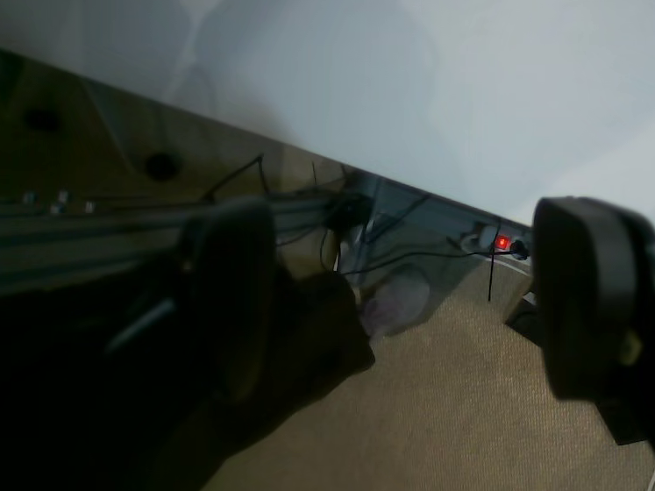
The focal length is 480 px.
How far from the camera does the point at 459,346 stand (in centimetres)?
102.3

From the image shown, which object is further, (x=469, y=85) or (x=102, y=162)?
(x=102, y=162)

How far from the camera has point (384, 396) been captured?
112.6cm

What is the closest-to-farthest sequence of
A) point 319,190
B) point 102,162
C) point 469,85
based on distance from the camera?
point 469,85, point 319,190, point 102,162

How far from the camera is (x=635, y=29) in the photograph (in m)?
0.187

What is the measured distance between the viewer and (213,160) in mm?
1213

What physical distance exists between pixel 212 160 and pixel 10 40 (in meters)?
0.854

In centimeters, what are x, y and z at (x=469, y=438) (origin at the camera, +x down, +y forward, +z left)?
(44.3, 104.1, -32.4)

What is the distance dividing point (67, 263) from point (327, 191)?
1.750 feet

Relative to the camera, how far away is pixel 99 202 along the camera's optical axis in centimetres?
47.3

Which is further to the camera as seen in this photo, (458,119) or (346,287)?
(346,287)

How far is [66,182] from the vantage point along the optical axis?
1.446 m

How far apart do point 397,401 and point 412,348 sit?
140 millimetres

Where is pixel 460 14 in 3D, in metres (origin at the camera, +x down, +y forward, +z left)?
(-0.111, 0.223, -0.064)

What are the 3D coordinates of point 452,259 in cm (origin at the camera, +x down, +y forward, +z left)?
(2.9, 99.8, -27.1)

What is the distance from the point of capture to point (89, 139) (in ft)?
4.553

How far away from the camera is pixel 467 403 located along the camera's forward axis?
40.63 inches

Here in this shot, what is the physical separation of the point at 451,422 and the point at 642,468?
0.407 metres

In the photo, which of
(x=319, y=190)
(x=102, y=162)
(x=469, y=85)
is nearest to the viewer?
(x=469, y=85)

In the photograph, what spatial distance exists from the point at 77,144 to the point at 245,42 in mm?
1291

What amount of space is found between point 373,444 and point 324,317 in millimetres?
472

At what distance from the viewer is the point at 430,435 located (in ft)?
3.558
